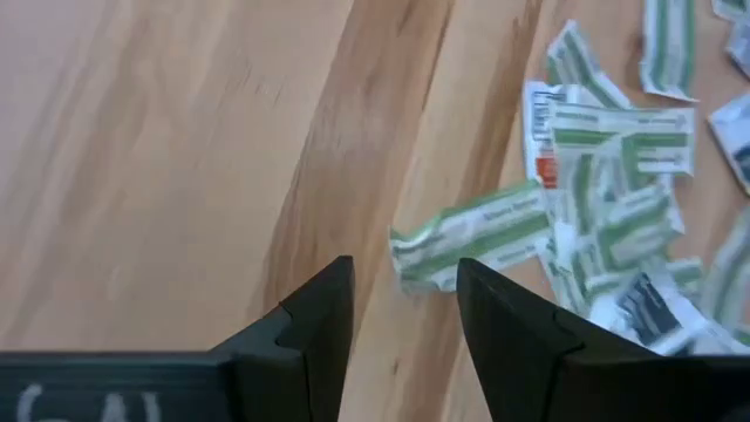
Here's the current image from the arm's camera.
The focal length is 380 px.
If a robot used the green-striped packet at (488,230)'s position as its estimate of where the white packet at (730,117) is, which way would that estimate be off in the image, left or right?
left
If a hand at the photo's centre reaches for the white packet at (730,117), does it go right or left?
right
